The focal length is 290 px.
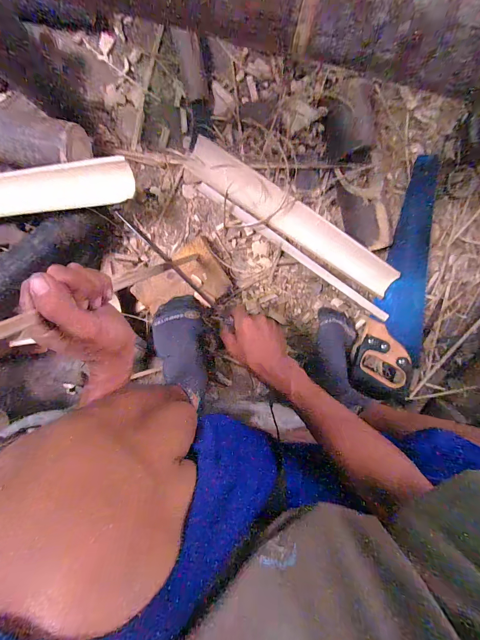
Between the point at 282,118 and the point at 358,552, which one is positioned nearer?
the point at 358,552

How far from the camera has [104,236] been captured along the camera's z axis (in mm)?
542

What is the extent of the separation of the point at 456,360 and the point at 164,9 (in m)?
0.837

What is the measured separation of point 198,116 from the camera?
1.700 feet

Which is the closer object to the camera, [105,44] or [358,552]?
[358,552]

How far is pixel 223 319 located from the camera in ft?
1.871

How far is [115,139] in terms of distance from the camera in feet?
1.701

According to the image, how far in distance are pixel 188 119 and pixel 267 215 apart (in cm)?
22.2

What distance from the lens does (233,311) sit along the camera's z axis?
1.941 feet

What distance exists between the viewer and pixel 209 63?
502 millimetres

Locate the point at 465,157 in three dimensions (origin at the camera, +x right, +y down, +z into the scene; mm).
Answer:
(427, -307, 549)

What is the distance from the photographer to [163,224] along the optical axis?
55.7cm

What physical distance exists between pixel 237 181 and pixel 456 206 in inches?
16.88

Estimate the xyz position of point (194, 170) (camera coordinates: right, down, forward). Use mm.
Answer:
(-82, -272, 528)

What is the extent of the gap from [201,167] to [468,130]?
0.497 m

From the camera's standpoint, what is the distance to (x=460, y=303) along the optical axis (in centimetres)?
58.8

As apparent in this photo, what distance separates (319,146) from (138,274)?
41.1 centimetres

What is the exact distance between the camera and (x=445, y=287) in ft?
1.884

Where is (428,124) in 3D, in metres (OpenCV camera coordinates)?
(0.354, -0.366, 0.544)

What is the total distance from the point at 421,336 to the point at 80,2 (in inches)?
32.83
